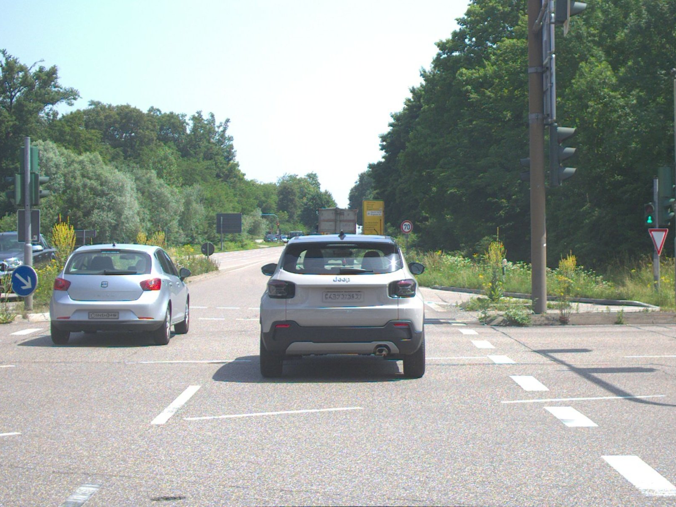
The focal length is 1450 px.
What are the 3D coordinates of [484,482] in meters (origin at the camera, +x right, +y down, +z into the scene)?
(0.91, 1.41, 9.00)

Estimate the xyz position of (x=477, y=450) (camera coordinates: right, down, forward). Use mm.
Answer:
(983, 1381, 10192)

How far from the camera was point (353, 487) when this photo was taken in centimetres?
872

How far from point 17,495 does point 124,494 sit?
0.65 metres

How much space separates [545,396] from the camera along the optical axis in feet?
45.2

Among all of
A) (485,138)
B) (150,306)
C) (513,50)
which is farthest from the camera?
(485,138)

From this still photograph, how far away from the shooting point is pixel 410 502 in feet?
27.0

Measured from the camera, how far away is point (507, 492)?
8.55m

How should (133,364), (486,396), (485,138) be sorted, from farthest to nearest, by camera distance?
(485,138), (133,364), (486,396)

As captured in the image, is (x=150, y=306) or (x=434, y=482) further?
(x=150, y=306)

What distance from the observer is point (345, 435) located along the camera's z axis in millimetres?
10992

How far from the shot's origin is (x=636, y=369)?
1671cm

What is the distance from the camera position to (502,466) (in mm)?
9482

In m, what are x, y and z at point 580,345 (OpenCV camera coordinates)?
(3.49, 1.32, 20.80)

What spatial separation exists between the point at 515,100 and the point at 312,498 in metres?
56.5

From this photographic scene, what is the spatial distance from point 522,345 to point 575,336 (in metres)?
2.17

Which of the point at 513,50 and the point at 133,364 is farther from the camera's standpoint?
the point at 513,50

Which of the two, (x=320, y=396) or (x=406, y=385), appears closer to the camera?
(x=320, y=396)

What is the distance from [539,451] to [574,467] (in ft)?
2.28

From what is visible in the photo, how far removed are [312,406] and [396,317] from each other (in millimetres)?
1876

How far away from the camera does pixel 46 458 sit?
9903mm

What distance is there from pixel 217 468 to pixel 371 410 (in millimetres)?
3373

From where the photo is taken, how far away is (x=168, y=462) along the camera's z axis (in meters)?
9.77
